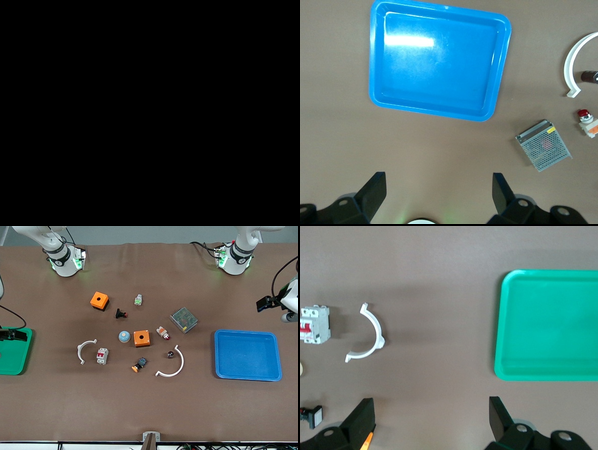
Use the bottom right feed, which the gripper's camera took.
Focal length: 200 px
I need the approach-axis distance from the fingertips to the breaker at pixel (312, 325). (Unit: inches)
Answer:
9.5 in
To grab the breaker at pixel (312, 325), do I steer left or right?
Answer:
left
